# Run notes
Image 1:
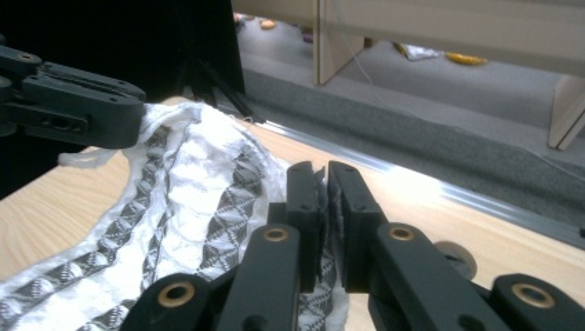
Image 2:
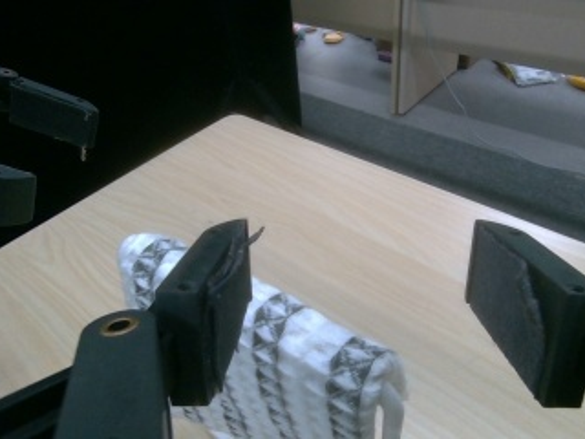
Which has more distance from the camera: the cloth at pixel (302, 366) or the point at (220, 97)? The point at (220, 97)
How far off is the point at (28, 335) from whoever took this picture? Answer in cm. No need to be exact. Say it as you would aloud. Forty-one centimetres
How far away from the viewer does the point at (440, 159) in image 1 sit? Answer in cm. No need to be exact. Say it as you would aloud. One hundred twenty-eight centimetres
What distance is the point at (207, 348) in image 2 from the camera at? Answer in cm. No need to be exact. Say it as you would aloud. Seven centimetres
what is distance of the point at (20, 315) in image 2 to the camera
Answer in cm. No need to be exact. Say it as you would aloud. Forty-three centimetres
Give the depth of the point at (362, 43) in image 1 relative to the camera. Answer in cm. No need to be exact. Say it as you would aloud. One hundred ninety-nine centimetres
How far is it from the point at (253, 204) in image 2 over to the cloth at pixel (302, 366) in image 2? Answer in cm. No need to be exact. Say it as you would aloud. Thirty-eight centimetres
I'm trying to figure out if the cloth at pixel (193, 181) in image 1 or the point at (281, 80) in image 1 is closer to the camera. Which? The cloth at pixel (193, 181) in image 1
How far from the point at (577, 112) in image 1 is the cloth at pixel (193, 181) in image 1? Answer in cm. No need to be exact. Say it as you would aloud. One hundred fifty-nine centimetres
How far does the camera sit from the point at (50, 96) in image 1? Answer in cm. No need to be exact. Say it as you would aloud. Eleven centimetres
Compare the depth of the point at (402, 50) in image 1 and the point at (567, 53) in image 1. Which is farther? The point at (402, 50) in image 1
